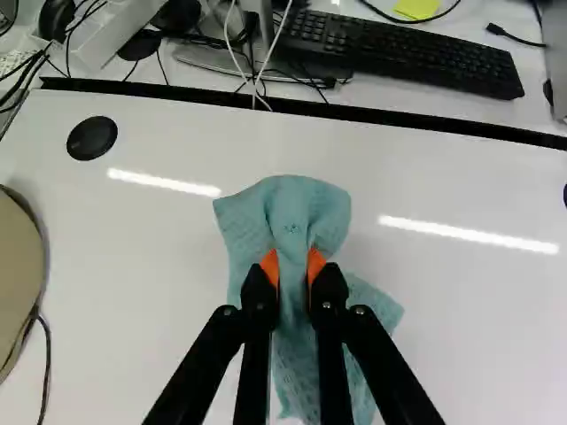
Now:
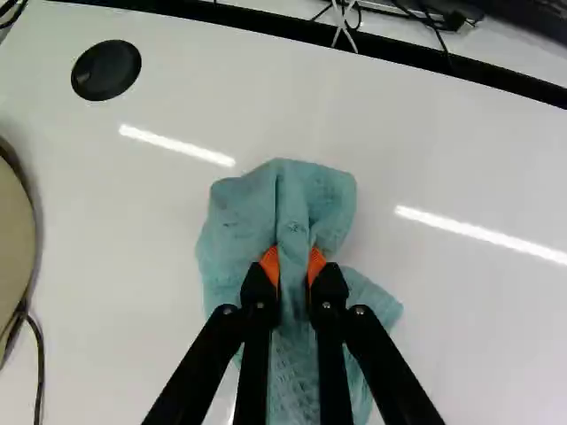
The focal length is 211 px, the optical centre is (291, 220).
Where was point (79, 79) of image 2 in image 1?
[72, 146]
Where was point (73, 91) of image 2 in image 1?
[69, 155]
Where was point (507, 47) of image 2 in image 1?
[371, 92]
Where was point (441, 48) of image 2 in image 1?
[323, 101]
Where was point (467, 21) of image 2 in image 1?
[337, 81]
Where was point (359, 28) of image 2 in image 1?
[266, 94]
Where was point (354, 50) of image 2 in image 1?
[270, 109]
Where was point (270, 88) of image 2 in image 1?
[208, 140]
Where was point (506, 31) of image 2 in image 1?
[371, 81]
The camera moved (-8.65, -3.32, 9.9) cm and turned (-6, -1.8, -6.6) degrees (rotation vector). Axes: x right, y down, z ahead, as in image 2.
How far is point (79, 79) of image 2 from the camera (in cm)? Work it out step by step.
Same point in image 1: (72, 146)
Lens distortion: too large to triangulate
Depth ≈ 24.6 cm
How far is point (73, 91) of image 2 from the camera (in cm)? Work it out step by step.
Same point in image 1: (69, 155)
Lens distortion: too large to triangulate
Depth ≈ 24.6 cm
